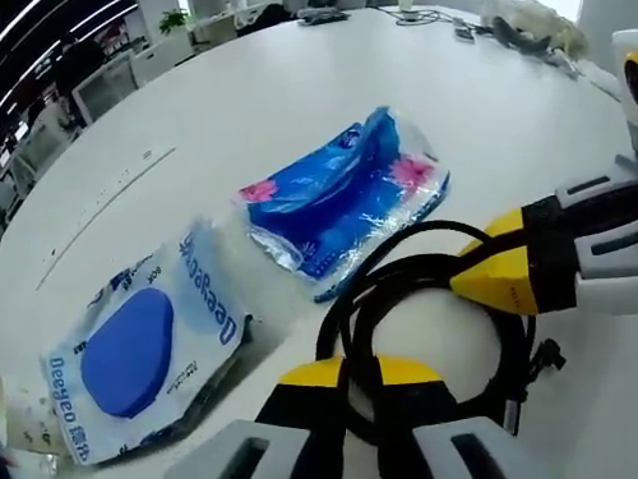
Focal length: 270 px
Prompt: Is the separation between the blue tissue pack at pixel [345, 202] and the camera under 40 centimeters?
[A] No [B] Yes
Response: [B] Yes

